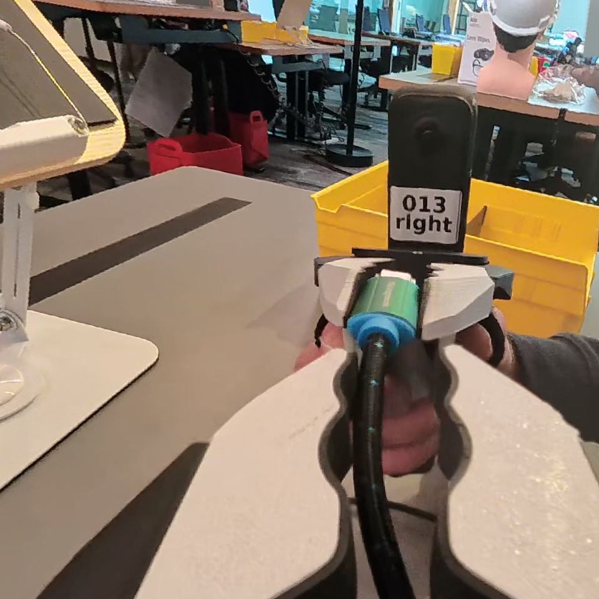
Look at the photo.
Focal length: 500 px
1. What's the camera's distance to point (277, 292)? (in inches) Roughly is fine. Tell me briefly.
Looks like 23 inches.
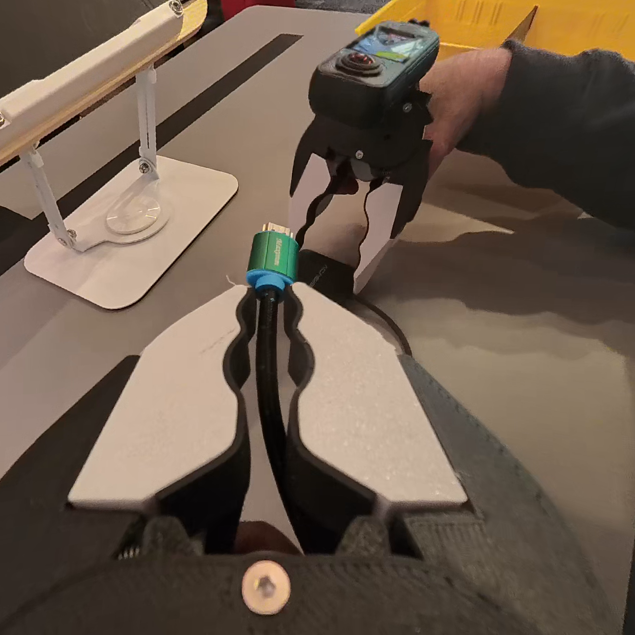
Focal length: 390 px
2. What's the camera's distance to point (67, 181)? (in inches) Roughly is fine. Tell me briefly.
Looks like 19 inches.
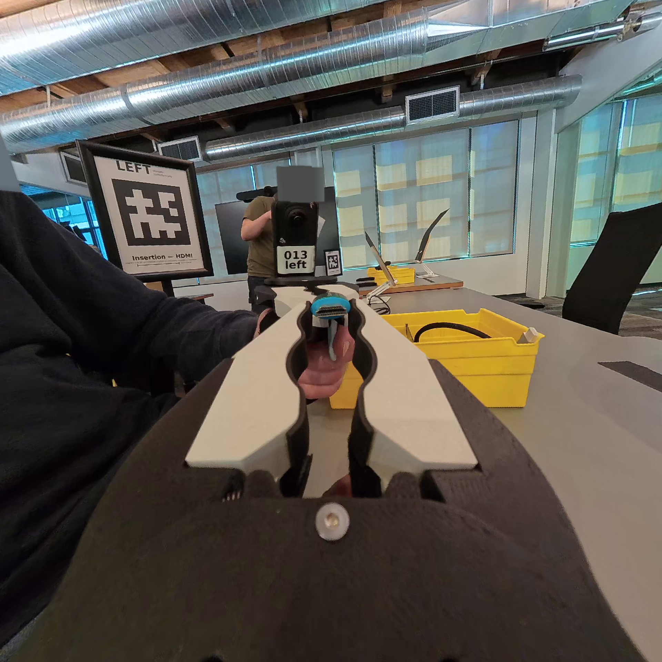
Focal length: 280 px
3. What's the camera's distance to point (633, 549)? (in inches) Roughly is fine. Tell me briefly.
Looks like 8 inches.
